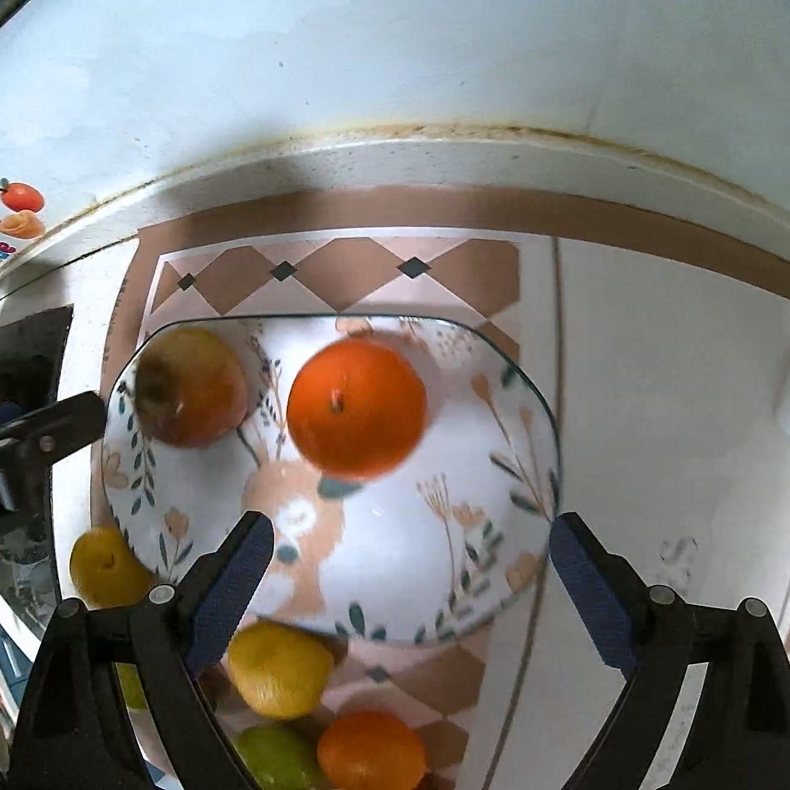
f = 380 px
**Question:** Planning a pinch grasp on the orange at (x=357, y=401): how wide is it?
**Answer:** 59 mm.

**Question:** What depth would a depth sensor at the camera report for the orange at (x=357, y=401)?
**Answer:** 143 mm.

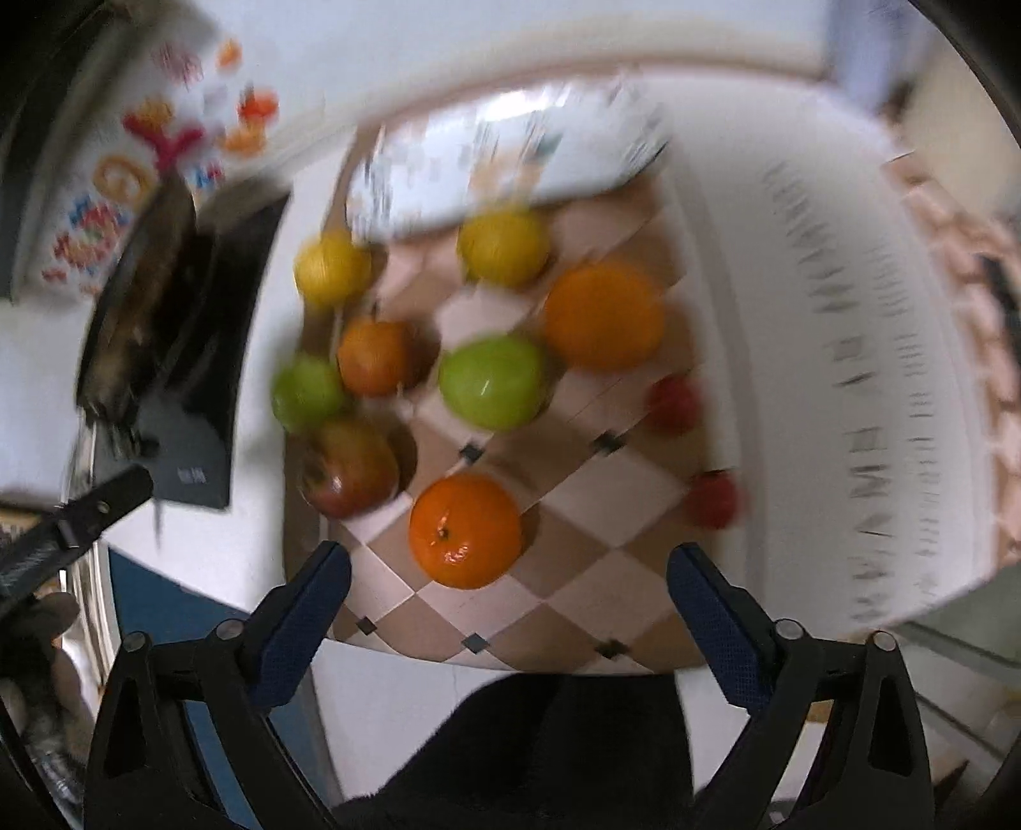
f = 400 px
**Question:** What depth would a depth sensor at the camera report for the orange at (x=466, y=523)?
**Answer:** 184 mm.

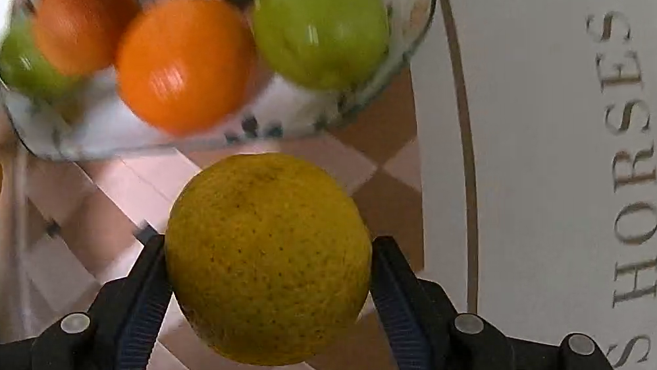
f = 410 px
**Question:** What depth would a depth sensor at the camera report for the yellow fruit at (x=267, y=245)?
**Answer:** 89 mm.

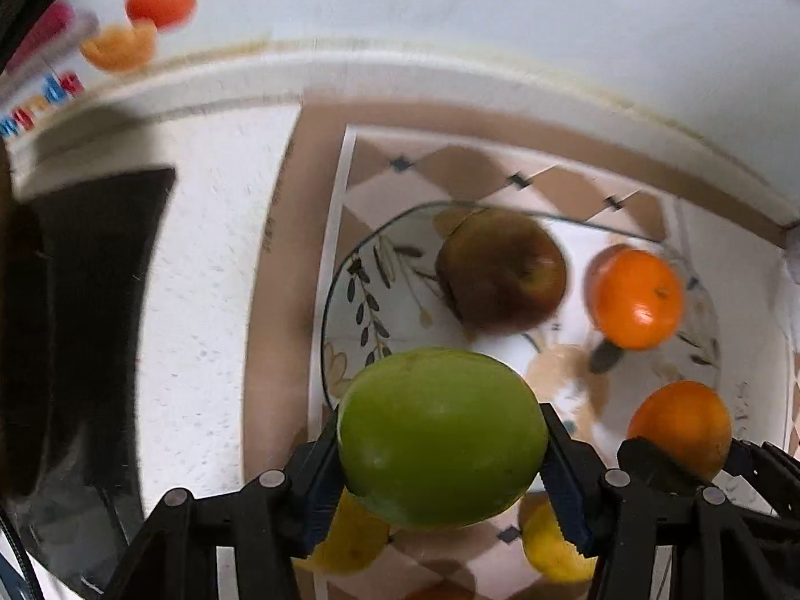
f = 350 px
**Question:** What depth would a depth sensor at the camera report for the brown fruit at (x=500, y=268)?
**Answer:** 147 mm.

